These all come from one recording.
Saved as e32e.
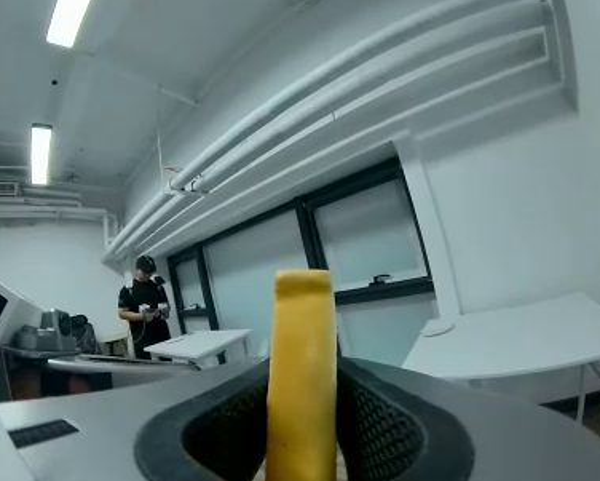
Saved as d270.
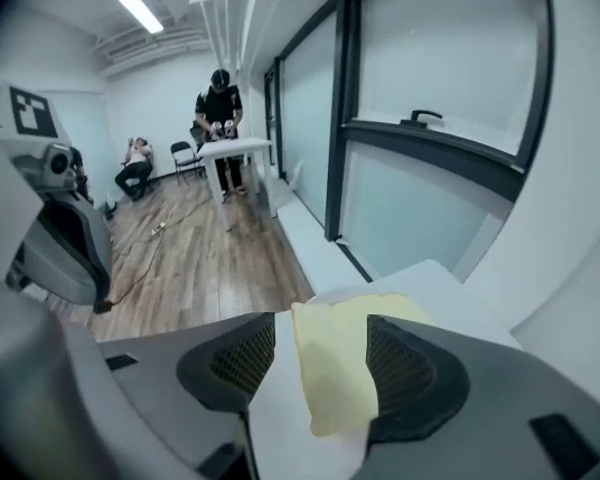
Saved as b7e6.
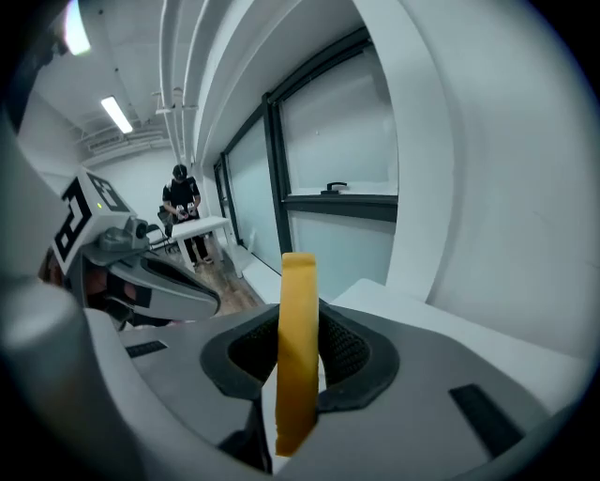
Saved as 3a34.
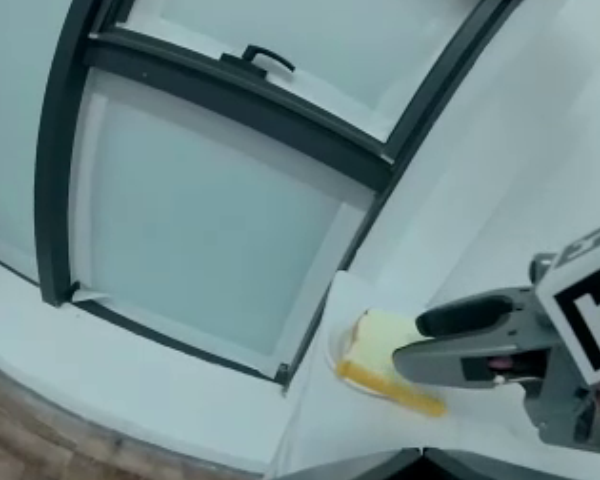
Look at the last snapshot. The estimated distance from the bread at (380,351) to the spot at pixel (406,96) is 0.62 m.
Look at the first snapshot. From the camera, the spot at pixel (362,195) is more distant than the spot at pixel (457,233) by 0.62 m.
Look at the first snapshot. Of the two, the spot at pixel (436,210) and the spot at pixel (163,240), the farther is the spot at pixel (163,240).
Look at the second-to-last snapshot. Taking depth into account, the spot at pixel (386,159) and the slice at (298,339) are 0.69 m apart.
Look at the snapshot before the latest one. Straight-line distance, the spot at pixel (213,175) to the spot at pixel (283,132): 2.69 m.
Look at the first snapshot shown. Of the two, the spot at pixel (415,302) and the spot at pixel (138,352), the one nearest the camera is the spot at pixel (415,302).
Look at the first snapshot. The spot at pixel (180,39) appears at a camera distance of 1.63 m.
